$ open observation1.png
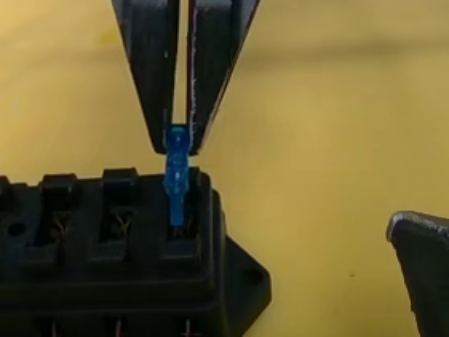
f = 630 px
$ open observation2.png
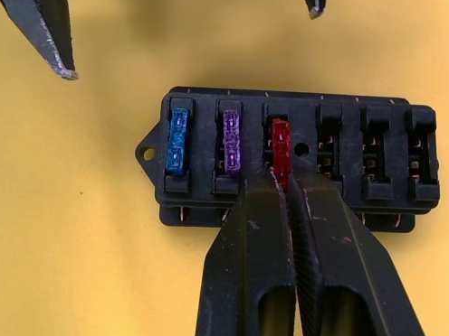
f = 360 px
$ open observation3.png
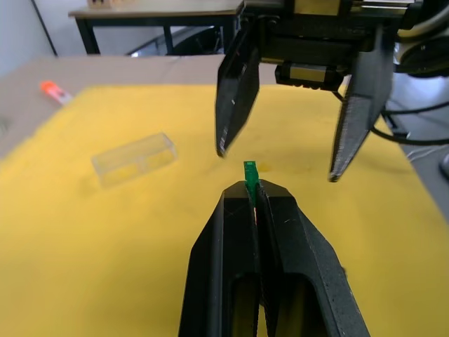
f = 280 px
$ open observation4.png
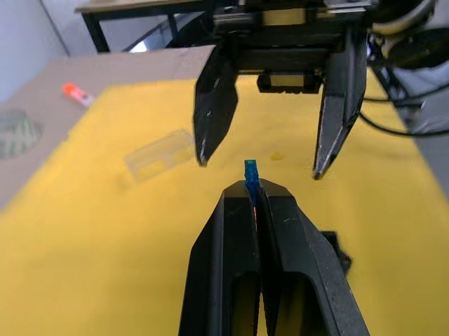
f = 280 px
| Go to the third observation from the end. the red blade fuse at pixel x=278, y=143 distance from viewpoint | 110mm |
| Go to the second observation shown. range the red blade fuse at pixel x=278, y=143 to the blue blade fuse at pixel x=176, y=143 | 31mm |
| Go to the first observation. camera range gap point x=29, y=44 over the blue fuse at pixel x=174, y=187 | 136mm |
